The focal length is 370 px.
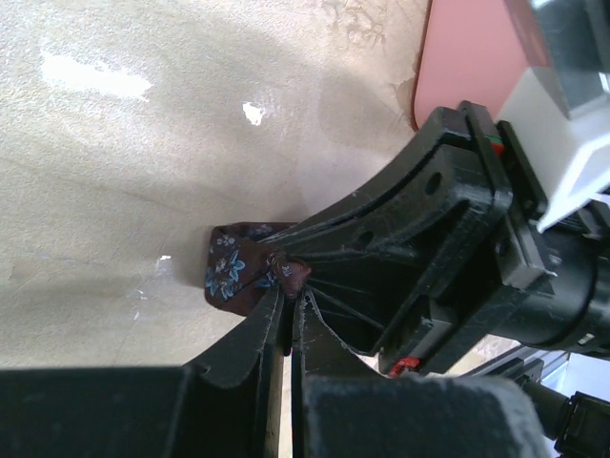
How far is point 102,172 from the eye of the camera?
14.6cm

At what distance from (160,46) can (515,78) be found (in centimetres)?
18.0

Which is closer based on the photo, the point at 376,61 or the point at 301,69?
the point at 301,69

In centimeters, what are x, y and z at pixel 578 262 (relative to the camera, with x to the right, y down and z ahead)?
(9.5, 1.1, 13.0)

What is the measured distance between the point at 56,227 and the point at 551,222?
0.561 ft

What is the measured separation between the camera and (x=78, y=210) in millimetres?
144

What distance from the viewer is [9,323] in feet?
0.45

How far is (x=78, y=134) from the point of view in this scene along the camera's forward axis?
13.8 centimetres

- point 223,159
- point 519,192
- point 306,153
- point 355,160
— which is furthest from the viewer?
point 355,160

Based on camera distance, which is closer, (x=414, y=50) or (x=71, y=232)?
(x=71, y=232)

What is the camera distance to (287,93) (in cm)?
19.3

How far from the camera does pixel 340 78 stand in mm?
214

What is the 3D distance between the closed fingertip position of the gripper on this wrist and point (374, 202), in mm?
49

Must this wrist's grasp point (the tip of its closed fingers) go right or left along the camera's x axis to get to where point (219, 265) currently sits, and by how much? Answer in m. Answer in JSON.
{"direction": "left", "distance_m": 0.033}

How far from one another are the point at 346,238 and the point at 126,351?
0.12m

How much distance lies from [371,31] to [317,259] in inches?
6.06

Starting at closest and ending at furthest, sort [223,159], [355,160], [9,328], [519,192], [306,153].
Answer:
[519,192] < [9,328] < [223,159] < [306,153] < [355,160]

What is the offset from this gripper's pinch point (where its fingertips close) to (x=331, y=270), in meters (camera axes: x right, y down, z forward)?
(0.016, -0.009, 0.005)

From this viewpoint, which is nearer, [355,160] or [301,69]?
[301,69]

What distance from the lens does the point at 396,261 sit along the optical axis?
133 mm

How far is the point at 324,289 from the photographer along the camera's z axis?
159 mm

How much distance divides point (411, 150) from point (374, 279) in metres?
0.05

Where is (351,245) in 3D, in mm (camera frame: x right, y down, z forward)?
(15, 5, 136)

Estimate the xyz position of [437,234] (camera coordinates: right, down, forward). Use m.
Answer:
(0.041, 0.001, 0.121)

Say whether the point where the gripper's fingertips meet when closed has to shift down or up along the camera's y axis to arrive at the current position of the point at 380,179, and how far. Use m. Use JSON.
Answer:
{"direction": "up", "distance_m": 0.045}

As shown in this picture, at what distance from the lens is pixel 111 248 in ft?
0.51

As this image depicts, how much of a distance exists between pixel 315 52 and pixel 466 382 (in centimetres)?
20.0
